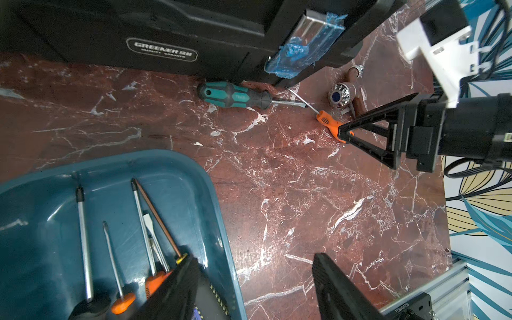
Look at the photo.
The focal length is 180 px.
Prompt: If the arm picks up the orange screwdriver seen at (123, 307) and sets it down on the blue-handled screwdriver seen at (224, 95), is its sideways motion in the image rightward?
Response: yes

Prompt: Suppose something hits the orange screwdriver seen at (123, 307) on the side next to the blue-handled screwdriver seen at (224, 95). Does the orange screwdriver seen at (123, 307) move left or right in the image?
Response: left

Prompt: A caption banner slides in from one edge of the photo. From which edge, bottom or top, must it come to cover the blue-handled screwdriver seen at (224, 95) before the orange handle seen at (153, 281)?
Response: top

